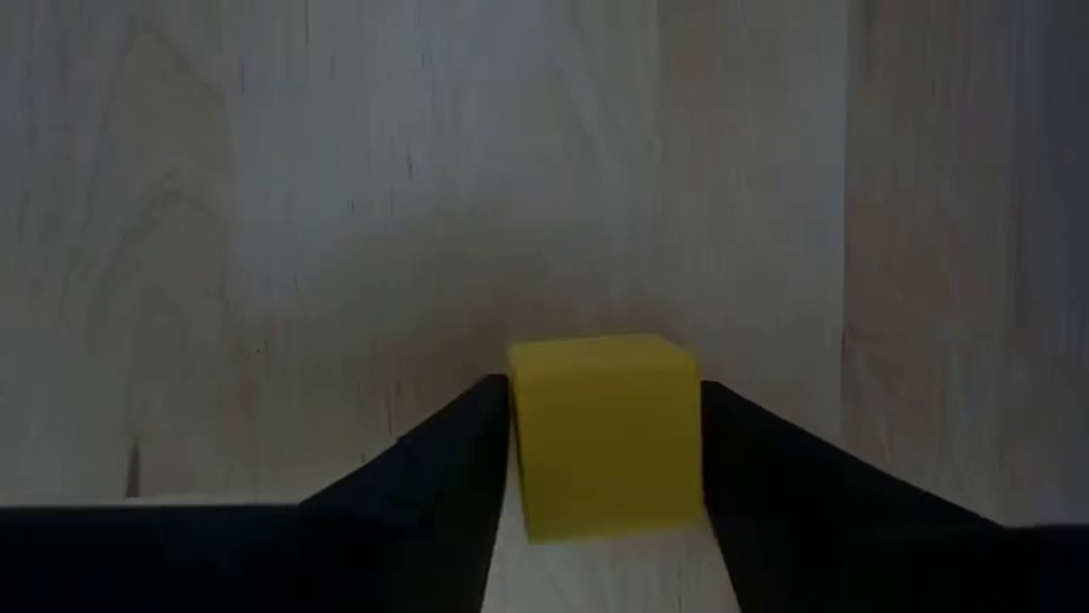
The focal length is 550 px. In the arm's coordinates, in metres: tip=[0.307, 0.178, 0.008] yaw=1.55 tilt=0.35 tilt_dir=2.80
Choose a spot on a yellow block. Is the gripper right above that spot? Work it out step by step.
Yellow block: at (606, 390)
Where the gripper would land: (602, 401)
Error right in the picture ≈ -0.003 m
Error up in the picture ≈ 0.006 m
Picture right, in the arm's axes = (cos(yaw), sin(yaw)) = (cos(1.55), sin(1.55)) = (0.021, 1.000)
Picture up, in the arm's axes = (-sin(yaw), cos(yaw)) = (-1.000, 0.021)
Move = error right × picture right + error up × picture up = -0.003 × (0.021, 1.000) + 0.006 × (-1.000, 0.021) = (-0.006, -0.003) m
New position = tip + move = (0.307, 0.178) + (-0.006, -0.003) = (0.301, 0.175) m
Distance to move = √((-0.006)² + (-0.003)²) = 0.007 m
Lined up (within 0.02 m)? 0.007 < 0.02, so yes
